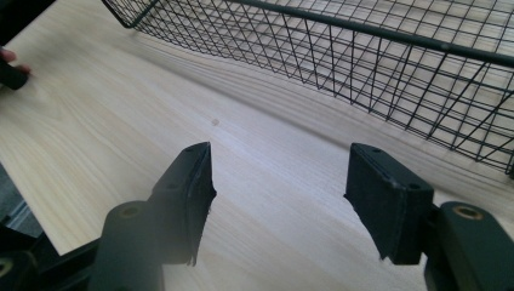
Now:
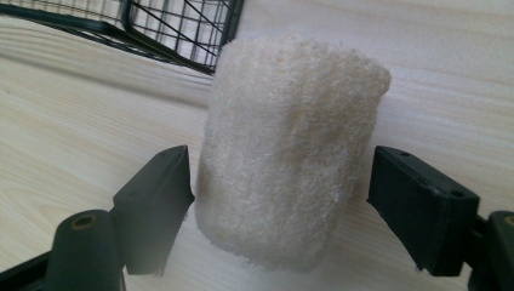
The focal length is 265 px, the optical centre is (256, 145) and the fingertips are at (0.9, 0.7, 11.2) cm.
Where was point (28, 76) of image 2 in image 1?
[244, 116]
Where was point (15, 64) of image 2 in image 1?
[233, 102]
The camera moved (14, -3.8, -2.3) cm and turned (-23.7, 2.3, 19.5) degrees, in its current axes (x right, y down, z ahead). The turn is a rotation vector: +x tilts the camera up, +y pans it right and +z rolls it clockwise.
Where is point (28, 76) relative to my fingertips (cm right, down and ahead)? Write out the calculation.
In image 1: (244, 116)
Lens distortion: small
Corrected for the turn = (244, 116) rotated by (23.7, -2.3, -19.5) degrees = (200, 3)
Disparity in x = 200 - 28 = 172 px
Pixels from centre = 200 - 256 = -56 px
Depth = (focal length * move right - pixels from centre * move ahead) / disparity = (265 * 14 - (-56) * (-2.3)) / 172 = (3710 - 128.8) / 172 = 3581.2 / 172 = 20.8 cm
Right of the camera ~ -18.1 cm
Down from the camera ~ -5.4 cm
Offset = (right, down, depth) - fingertips = (-18.1, -5.4, 20.8) - (0.9, 0.7, 11.2) = (-19.0, -6.1, 9.6) cm
Between the fingers? no
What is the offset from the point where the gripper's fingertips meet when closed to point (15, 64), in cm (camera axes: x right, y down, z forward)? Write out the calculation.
In image 1: (233, 102)
Lens distortion: small
Corrected for the turn = (233, 102) rotated by (23.7, -2.3, -19.5) degrees = (181, -10)
Disparity in x = 181 - 15 = 166 px
Pixels from centre = 181 - 256 = -75 px
Depth = (focal length * move right - pixels from centre * move ahead) / disparity = (265 * 14 - (-75) * (-2.3)) / 166 = (3710 - 172.5) / 166 = 3537.5 / 166 = 21.3 cm
Right of the camera ~ -19.6 cm
Down from the camera ~ -6.5 cm
Offset = (right, down, depth) - fingertips = (-19.6, -6.5, 21.3) - (0.9, 0.7, 11.2) = (-20.5, -7.2, 10.1) cm
Between the fingers? no
